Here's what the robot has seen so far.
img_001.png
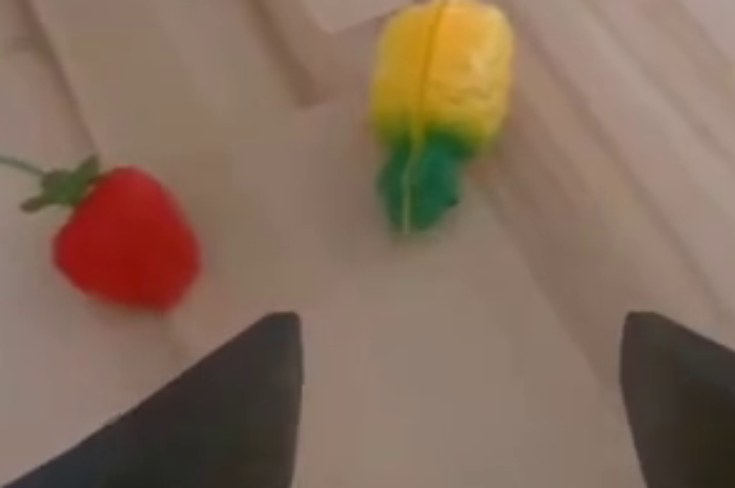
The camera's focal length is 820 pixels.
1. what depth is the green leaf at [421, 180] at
26.3 centimeters.
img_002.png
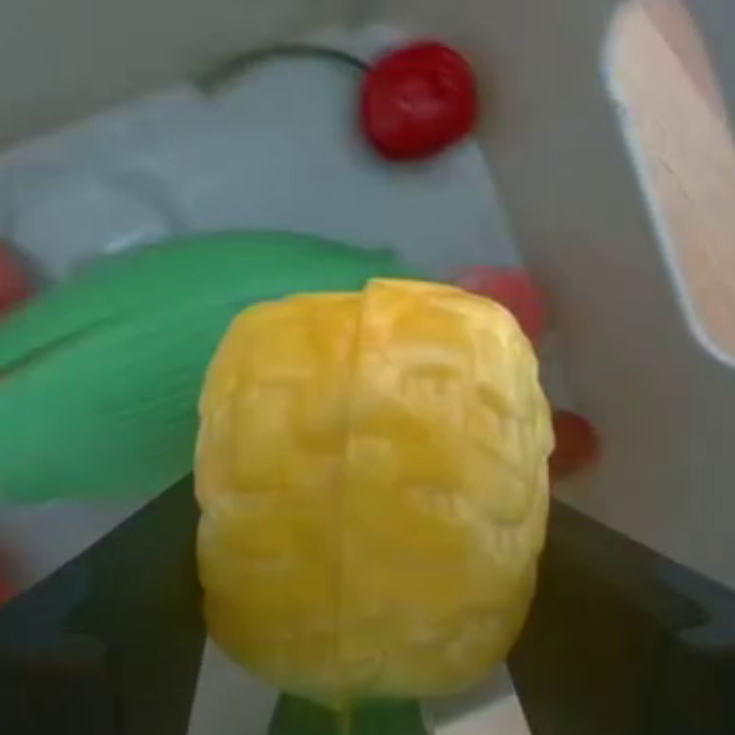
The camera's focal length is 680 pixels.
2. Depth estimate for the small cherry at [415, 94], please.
15.3 centimeters.
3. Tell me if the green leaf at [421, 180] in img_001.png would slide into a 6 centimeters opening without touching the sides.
Yes.
